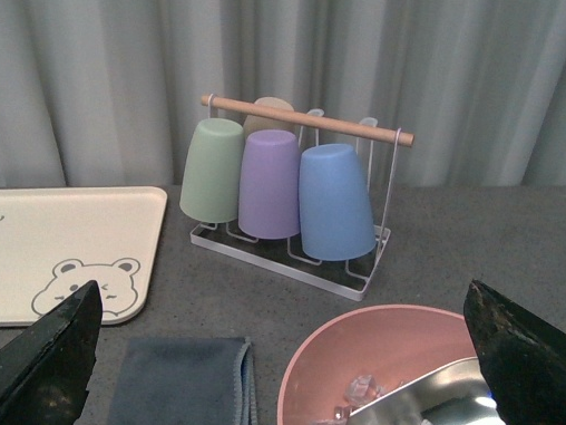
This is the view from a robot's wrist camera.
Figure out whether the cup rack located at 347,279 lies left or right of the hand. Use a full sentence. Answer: The cup rack located at 347,279 is positioned to the gripper's right.
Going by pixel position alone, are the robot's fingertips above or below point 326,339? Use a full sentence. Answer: In the picture, the robot's fingertips are above point 326,339.
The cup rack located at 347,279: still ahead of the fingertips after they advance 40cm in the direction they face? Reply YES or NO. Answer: NO
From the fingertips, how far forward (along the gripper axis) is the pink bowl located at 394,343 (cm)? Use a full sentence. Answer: The approach-axis offset between the TCP and the pink bowl located at 394,343 is 16.6cm.
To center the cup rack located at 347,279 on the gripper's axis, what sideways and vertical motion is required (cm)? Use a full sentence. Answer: The alignment correction needed for the cup rack located at 347,279 in the tool frame is 11.5cm to the right and 26.7cm down.
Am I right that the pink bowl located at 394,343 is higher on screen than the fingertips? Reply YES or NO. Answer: NO.
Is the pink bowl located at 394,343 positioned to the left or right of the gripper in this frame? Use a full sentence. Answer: The pink bowl located at 394,343 is positioned to the gripper's right.
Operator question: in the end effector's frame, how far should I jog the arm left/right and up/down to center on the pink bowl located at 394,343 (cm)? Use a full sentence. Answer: To center the pink bowl located at 394,343 on the tool axis, the gripper moves 11.5cm to the right and 20.6cm down.
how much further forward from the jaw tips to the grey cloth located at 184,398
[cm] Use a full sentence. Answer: The forward distance from the fingertips along the gripper's pointing direction to the grey cloth located at 184,398 is 16.2cm.
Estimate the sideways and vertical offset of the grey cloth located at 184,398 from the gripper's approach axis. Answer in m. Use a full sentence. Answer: The sideways and vertical offset from the gripper's axis to the grey cloth located at 184,398 is 0.054m to the left and 0.270m down.
